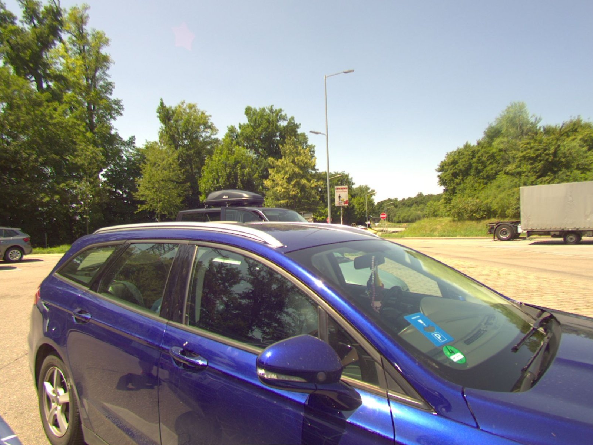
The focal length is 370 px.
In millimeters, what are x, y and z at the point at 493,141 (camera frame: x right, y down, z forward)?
(25578, -10209, 50003)

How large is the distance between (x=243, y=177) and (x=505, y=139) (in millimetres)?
31688

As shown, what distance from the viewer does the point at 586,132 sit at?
40.0 m

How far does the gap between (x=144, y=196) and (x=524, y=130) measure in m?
42.6

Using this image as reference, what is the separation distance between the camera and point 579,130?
4275 cm

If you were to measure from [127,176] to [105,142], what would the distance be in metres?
4.09

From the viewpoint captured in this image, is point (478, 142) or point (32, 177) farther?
point (478, 142)

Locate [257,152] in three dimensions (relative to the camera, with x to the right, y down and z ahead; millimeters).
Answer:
(-7726, -13288, 71794)

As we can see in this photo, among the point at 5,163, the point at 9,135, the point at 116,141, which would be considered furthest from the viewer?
the point at 116,141

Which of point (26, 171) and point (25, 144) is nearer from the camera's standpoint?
point (25, 144)

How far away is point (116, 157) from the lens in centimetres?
3912

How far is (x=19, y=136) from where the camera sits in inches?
949

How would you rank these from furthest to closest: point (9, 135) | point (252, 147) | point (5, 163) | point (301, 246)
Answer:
point (252, 147) → point (9, 135) → point (5, 163) → point (301, 246)

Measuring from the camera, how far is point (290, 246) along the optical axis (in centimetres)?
250

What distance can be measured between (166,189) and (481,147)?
4099cm

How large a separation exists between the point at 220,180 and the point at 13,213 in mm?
16139

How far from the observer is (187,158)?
45.1m

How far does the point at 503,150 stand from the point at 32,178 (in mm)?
51687

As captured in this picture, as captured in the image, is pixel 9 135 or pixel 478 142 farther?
pixel 478 142

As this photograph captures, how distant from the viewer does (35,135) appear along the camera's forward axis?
2841 cm

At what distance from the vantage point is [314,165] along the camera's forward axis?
79.6ft

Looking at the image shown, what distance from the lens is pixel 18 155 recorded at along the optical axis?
24.2m

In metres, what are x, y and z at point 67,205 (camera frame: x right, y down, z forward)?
(-19.14, -1.40, 29.67)
